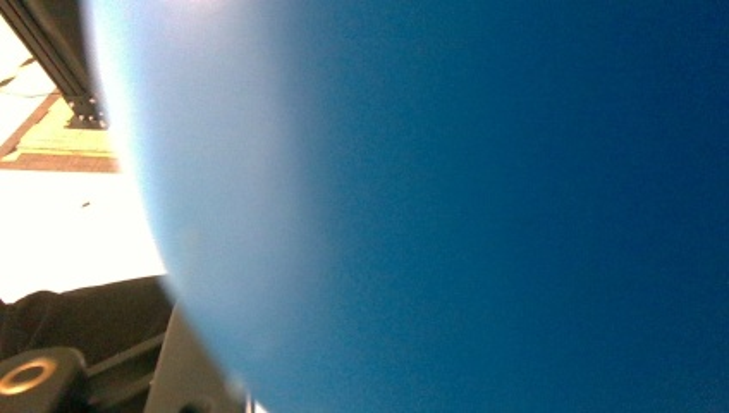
Nearer to camera: the surface at (78, 90), or the surface at (138, 255)?
=> I'd say the surface at (138, 255).
Nearer to camera: the surface at (138, 310), or the surface at (73, 217)?
=> I'd say the surface at (138, 310).
Nearer to camera: the surface at (131, 326), or the surface at (100, 128)?
=> I'd say the surface at (131, 326).
Range to the surface at (28, 105)?
=> Depth: 154.8 cm.
If you stretched a string from the surface at (131, 326) straight to the surface at (73, 217), how long would it be?
=> Best guess: 110.6 cm.
